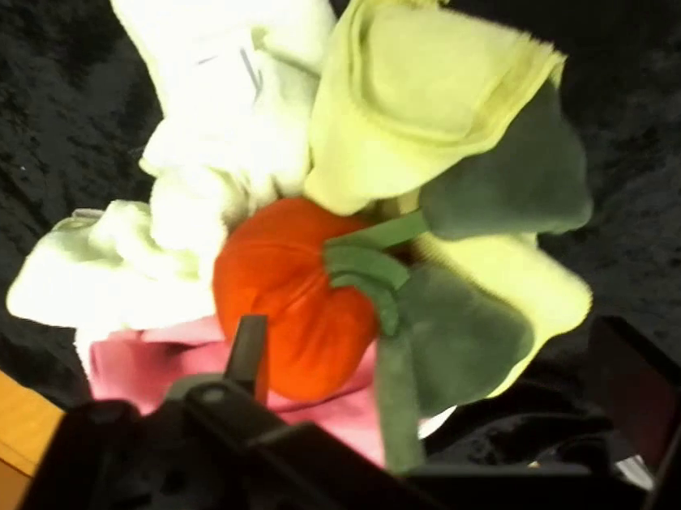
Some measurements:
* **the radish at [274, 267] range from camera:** 23 cm
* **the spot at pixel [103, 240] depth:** 31 cm
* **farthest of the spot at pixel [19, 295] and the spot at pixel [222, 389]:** The spot at pixel [19, 295]
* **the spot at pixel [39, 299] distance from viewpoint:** 31 cm
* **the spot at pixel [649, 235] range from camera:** 32 cm
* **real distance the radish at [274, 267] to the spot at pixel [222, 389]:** 11 cm
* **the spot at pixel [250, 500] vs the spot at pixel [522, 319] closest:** The spot at pixel [250, 500]
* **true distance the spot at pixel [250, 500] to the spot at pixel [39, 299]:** 26 cm
